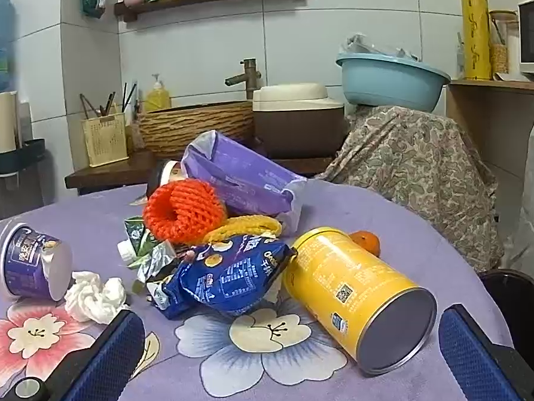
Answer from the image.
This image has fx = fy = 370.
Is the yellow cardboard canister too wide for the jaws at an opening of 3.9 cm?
yes
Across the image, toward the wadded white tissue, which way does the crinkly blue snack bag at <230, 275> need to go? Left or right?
left
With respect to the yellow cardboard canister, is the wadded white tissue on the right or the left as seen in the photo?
left
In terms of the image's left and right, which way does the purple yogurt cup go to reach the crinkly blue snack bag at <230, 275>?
right
